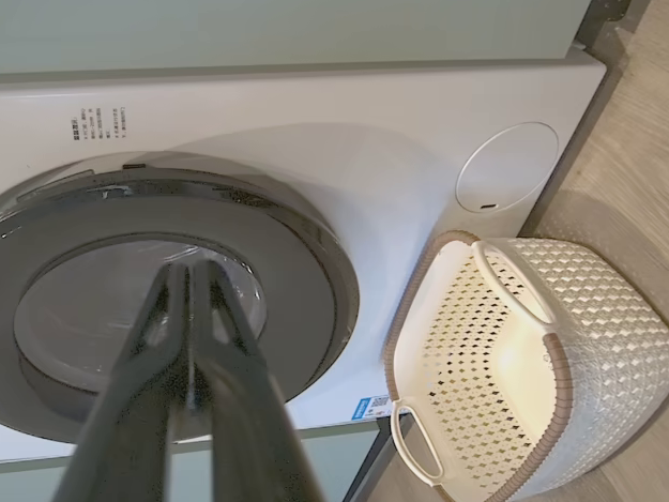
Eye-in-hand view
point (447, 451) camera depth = 70.7 centimetres.
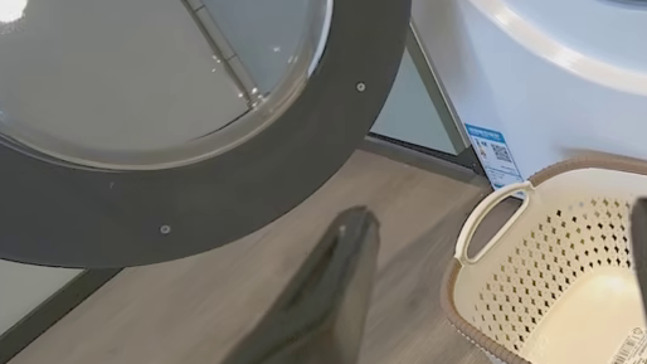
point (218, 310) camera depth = 100.3 centimetres.
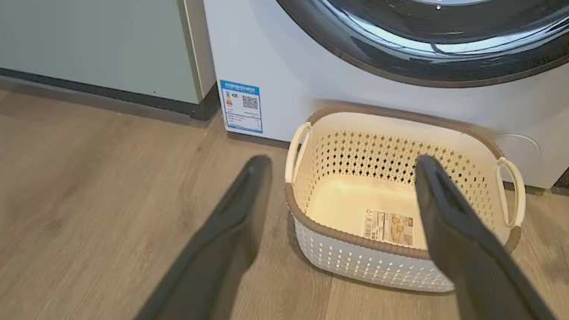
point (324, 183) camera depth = 64.7 centimetres.
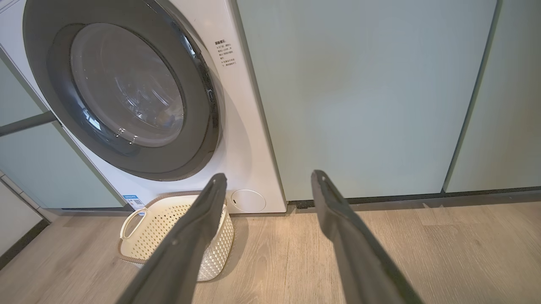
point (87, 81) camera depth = 49.3 centimetres.
